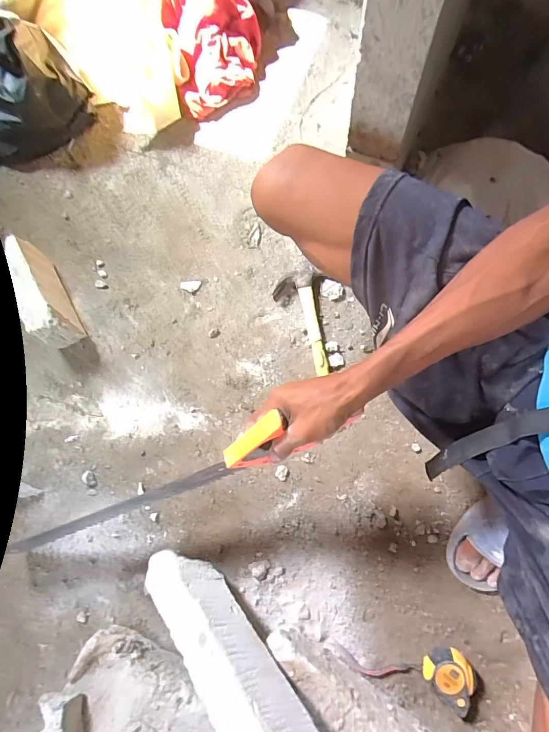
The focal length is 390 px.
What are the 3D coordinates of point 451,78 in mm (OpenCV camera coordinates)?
(389, -622, 837)

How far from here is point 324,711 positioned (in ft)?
1.494

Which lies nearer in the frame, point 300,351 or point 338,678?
point 338,678

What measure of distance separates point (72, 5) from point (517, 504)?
4.514 ft

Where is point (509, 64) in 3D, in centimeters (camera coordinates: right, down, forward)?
(51.7, -65.7, 83.5)

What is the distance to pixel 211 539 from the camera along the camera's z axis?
0.610m

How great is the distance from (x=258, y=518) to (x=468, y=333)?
432 millimetres

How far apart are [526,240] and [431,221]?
0.097 m

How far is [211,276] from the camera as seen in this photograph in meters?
0.745

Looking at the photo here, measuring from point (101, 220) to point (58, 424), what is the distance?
0.406m

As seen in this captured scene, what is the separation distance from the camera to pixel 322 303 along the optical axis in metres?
0.701

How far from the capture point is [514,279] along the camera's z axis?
326mm

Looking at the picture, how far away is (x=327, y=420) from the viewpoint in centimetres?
38.4

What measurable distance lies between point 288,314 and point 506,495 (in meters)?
0.445

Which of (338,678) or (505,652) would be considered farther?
(505,652)

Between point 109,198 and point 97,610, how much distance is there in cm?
74.7

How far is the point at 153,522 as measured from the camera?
2.064ft

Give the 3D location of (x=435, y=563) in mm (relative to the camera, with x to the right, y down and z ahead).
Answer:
(251, 307, 569)

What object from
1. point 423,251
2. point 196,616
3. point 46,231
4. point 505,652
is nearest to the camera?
point 423,251

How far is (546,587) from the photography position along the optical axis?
1.116 feet

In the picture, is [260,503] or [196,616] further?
[260,503]

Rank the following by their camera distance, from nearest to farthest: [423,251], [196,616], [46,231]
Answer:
[423,251] → [196,616] → [46,231]

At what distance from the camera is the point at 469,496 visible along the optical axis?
59.0 centimetres
